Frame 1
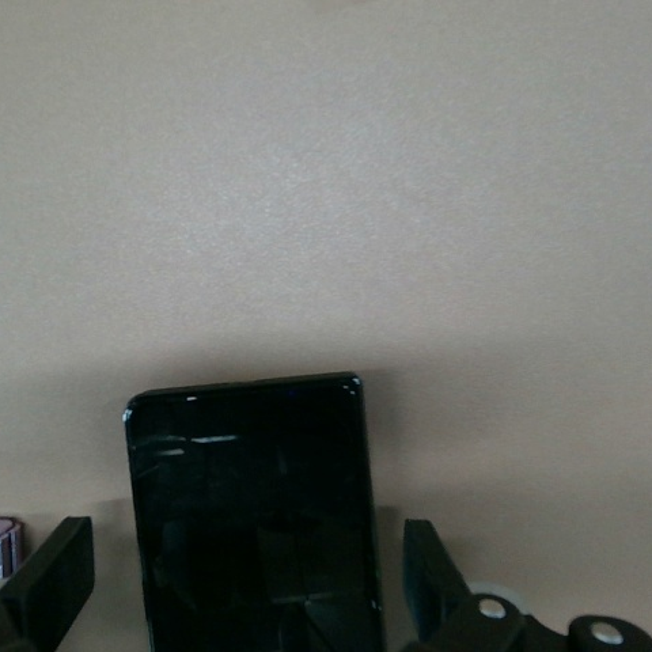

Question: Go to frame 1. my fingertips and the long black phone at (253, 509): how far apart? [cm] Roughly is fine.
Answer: 3 centimeters

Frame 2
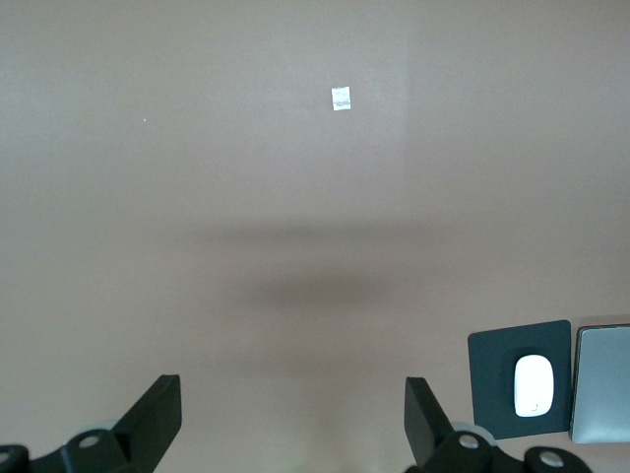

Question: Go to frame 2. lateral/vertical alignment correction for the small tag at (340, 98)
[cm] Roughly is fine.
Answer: 4 centimeters to the right; 23 centimeters up

